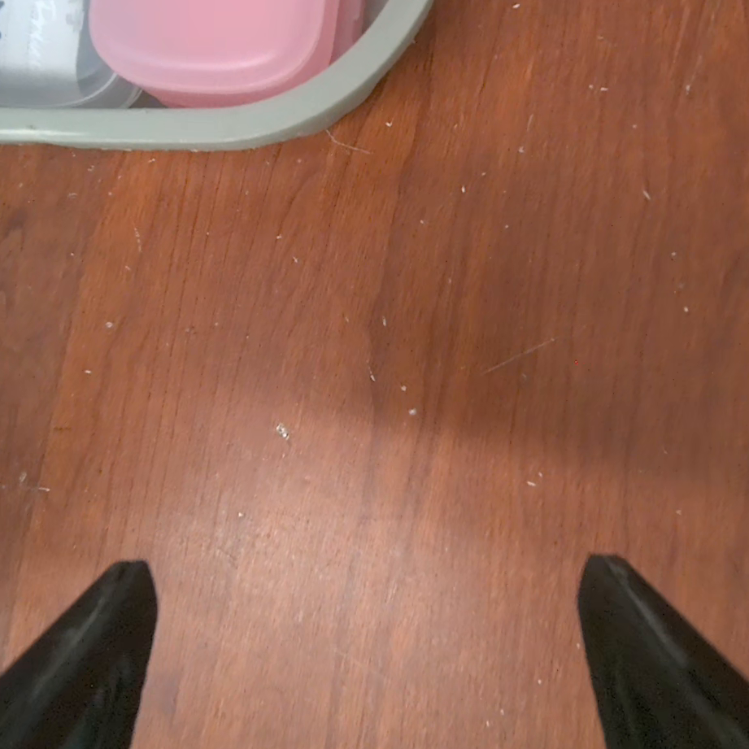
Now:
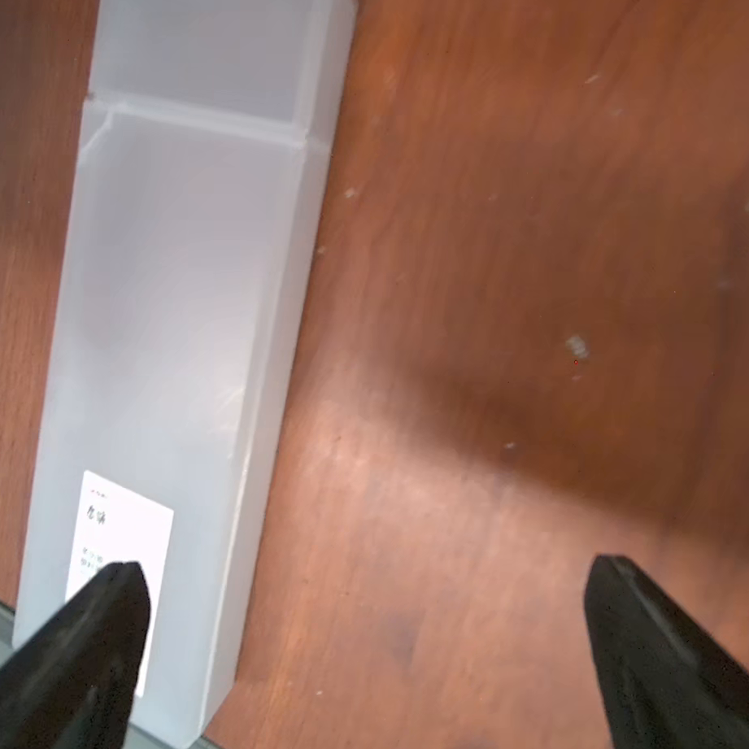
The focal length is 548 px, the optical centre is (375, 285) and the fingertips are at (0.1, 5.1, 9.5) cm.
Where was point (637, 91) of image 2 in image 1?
[308, 245]
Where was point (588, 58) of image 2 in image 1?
[275, 222]
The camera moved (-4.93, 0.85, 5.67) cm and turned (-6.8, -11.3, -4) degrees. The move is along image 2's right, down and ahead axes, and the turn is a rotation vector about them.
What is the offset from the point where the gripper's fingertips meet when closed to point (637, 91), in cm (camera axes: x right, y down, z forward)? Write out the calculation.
In image 1: (308, 245)
Lens distortion: small
Without the rotation = (308, 245) rotated by (6.8, 11.3, 4) degrees = (422, 178)
Disparity in x = 422 - 637 = -215 px
Pixels from centre = 422 - 375 = 47 px
Depth = (focal length · move right - pixels from centre · move ahead) / disparity = (548 · (-4.93) - 47 · 5.67) / (-215) = (-2701.64 - 266.49) / (-215) = -2968.13 / (-215) = 13.8 cm
Right of the camera ≈ 6.6 cm
Down from the camera ≈ -4.6 cm
From the fingertips = (right, down, depth) - fingertips = (6.6, -4.6, 13.8) - (0.1, 5.1, 9.5) = (6.5, -9.7, 4.3) cm
Between the fingers? no
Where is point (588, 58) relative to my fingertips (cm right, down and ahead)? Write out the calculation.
In image 1: (275, 222)
Lens distortion: small
Without the rotation = (275, 222) rotated by (6.8, 11.3, 4) degrees = (390, 153)
Disparity in x = 390 - 588 = -198 px
Pixels from centre = 390 - 375 = 15 px
Depth = (focal length · move right - pixels from centre · move ahead) / disparity = (548 · (-4.93) - 15 · 5.67) / (-198) = (-2701.64 - 85.05) / (-198) = -2786.69 / (-198) = 14.1 cm
Right of the camera ≈ 5.5 cm
Down from the camera ≈ -5.4 cm
From the fingertips = (right, down, depth) - fingertips = (5.5, -5.4, 14.1) - (0.1, 5.1, 9.5) = (5.4, -10.5, 4.6) cm
Between the fingers? no
